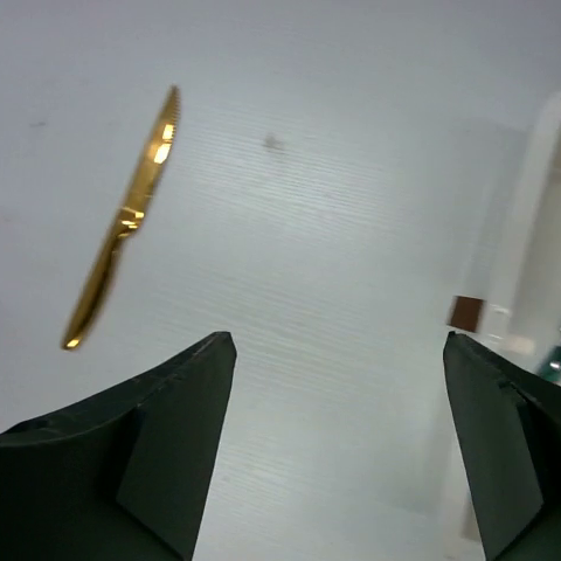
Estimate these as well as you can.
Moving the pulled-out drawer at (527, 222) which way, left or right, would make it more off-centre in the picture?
right
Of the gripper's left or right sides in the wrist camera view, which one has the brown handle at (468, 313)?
right
